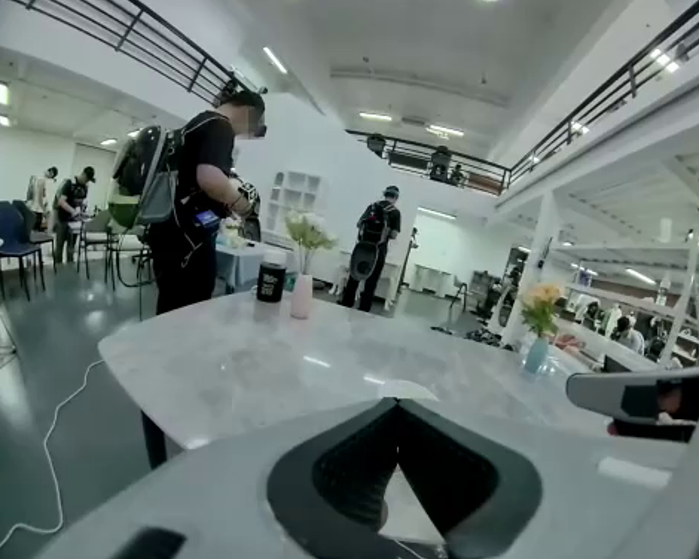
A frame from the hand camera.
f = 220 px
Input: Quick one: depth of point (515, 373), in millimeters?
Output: 509 mm
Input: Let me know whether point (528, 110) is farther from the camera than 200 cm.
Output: yes
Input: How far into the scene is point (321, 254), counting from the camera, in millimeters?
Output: 4045 mm
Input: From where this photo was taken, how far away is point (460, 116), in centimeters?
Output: 541.5 cm
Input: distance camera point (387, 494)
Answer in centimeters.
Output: 19.0 cm
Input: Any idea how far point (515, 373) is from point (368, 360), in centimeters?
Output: 44.5 cm
